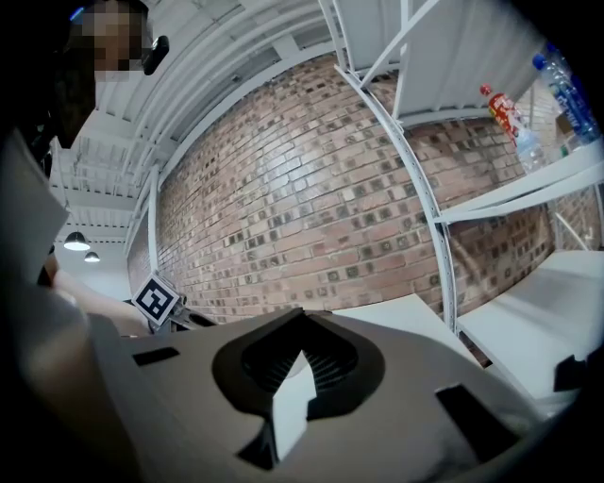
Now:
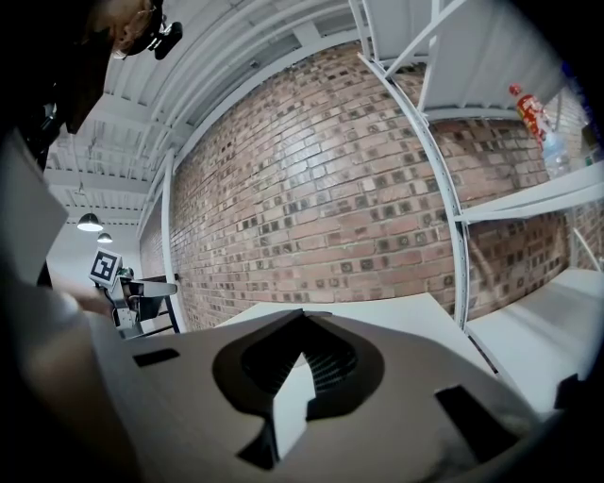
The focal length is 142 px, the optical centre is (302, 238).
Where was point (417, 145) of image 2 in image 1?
[393, 152]
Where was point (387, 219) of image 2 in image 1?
[368, 226]
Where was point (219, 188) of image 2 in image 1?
[204, 204]
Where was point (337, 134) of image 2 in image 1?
[316, 147]
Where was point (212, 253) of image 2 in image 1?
[201, 269]
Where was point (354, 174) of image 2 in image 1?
[334, 186]
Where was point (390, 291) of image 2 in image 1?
[377, 296]
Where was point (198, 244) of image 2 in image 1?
[186, 261]
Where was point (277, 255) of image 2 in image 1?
[265, 268]
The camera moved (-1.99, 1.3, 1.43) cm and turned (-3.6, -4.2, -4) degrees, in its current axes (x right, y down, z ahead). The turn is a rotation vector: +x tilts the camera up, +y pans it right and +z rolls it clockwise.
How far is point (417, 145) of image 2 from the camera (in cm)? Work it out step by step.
In image 1: (393, 152)
Lens distortion: too large to triangulate
Depth ≈ 41.7 cm
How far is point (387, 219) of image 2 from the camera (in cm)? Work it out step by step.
In image 1: (368, 226)
Lens distortion: too large to triangulate
Depth ≈ 48.9 cm
